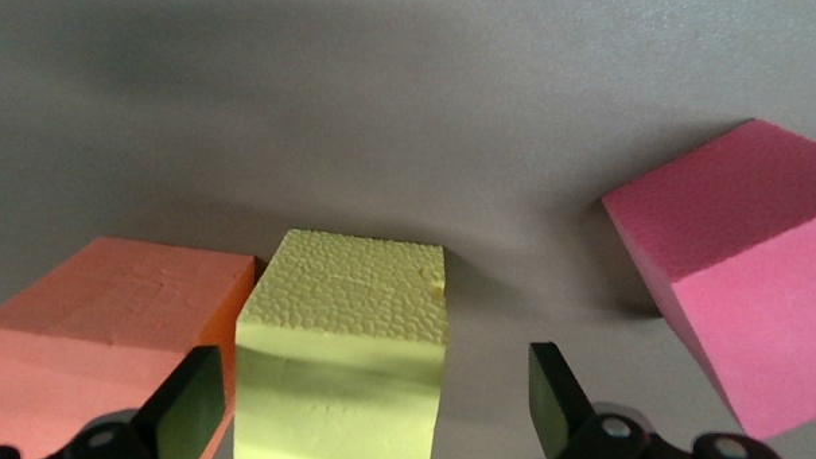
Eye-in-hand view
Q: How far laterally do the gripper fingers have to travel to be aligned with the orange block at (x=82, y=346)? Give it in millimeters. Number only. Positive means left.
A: 84
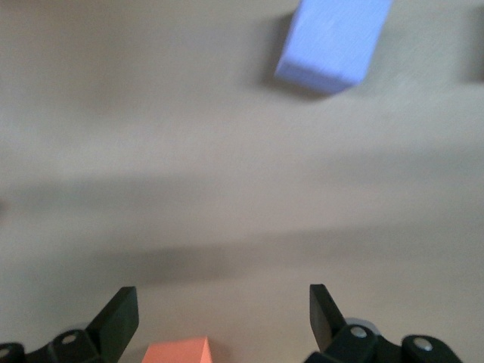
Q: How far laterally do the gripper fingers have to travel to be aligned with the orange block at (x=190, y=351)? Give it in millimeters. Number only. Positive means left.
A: 41
